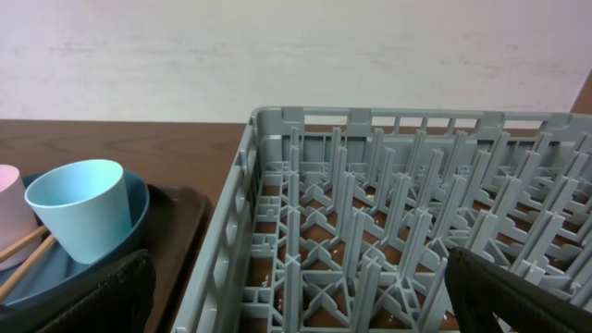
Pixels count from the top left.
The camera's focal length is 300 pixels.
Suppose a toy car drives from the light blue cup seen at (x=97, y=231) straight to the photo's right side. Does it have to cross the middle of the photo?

yes

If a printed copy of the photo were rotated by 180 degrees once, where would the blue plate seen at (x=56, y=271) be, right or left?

right

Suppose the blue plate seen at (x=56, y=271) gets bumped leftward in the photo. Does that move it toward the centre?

no

